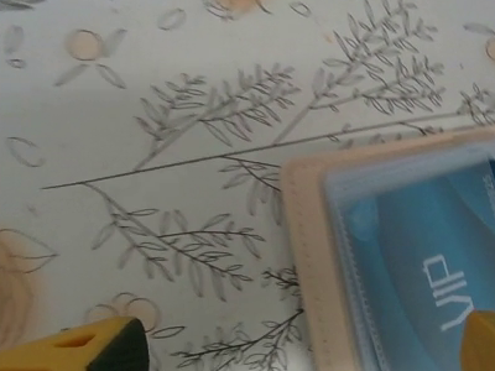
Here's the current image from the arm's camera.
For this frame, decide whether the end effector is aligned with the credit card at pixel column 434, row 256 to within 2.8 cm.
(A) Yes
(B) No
B
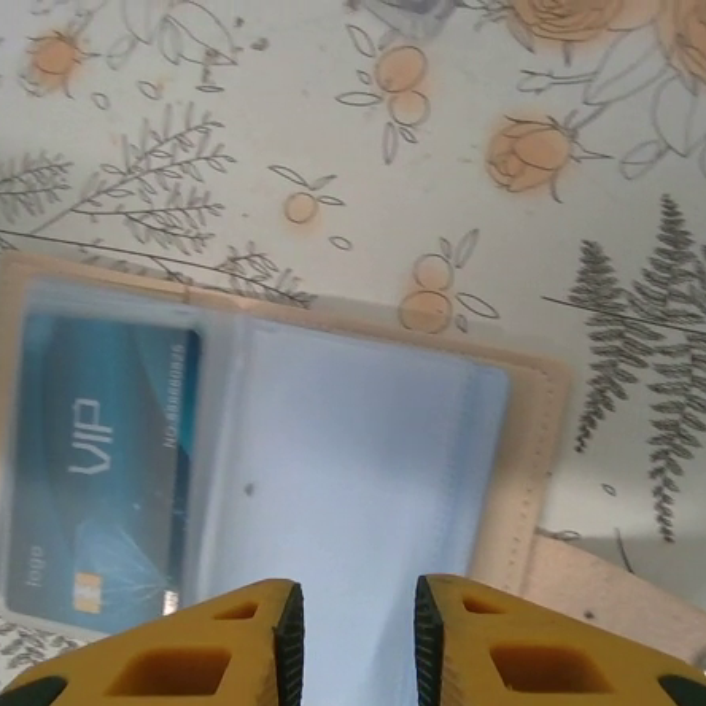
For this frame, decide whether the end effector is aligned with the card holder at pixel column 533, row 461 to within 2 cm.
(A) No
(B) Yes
A
